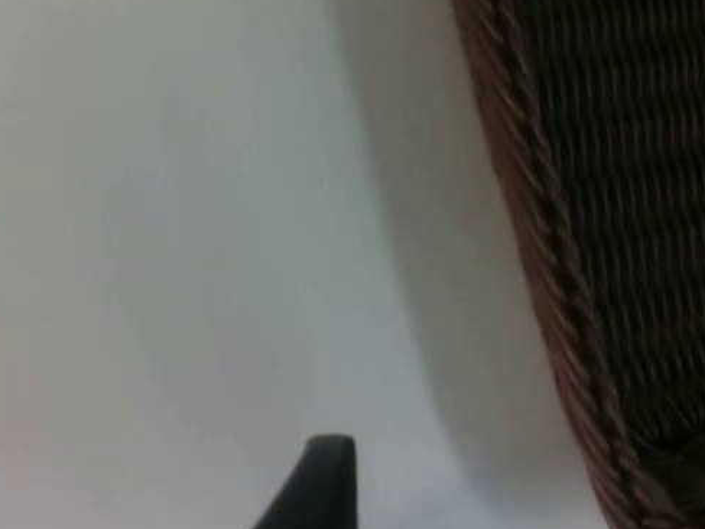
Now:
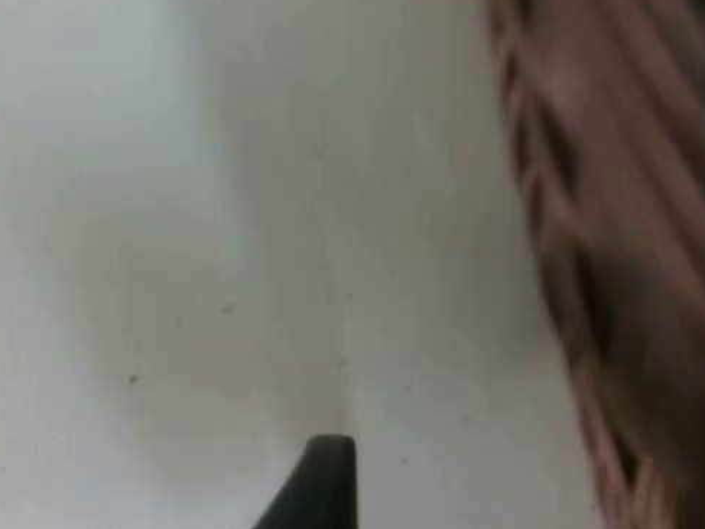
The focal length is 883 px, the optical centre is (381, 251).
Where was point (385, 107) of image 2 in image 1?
[432, 85]
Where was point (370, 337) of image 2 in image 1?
[426, 172]
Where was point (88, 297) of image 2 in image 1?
[319, 143]
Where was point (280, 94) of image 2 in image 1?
[391, 78]
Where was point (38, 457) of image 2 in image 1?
[299, 198]
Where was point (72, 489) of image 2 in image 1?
[311, 212]
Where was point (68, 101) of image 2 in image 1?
[315, 76]
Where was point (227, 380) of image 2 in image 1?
[369, 181]
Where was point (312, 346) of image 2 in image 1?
[402, 172]
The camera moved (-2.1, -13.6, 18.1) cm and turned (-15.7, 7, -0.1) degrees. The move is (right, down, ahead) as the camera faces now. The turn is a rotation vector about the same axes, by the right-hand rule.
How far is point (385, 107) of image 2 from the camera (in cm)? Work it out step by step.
In image 1: (432, 85)
Lens distortion: small
Without the rotation = (432, 85) rotated by (15.7, -7, 0.1) degrees = (324, -187)
Disparity in y = -187 - 107 = -294 px
Pixels from centre = -187 - 251 = -438 px
Depth = (focal length * move down - pixels from centre * move ahead) / disparity = (883 * (-13.6) - (-438) * 18.1) / (-294) = (-12008.8 - (-7927.8)) / (-294) = -4081 / (-294) = 13.9 cm
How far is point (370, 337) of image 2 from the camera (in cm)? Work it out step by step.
In image 1: (426, 172)
Lens distortion: small
Without the rotation = (426, 172) rotated by (15.7, -7, 0.1) degrees = (317, -85)
Disparity in y = -85 - 337 = -422 px
Pixels from centre = -85 - 251 = -336 px
Depth = (focal length * move down - pixels from centre * move ahead) / disparity = (883 * (-13.6) - (-336) * 18.1) / (-422) = (-12008.8 - (-6081.6)) / (-422) = -5927.2 / (-422) = 14.0 cm
